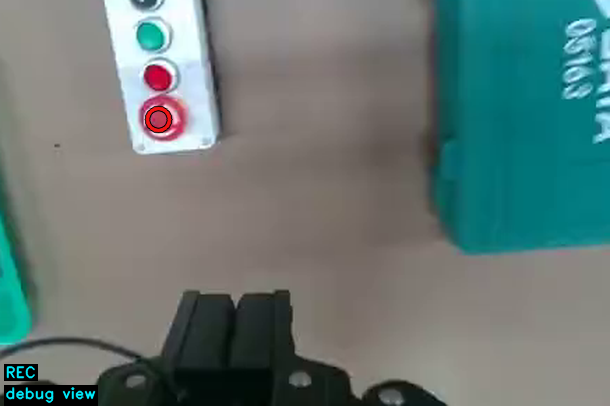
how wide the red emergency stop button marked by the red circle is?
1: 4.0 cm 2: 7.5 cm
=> 1
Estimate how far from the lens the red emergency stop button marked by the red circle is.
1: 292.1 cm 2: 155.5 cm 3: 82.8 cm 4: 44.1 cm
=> 4
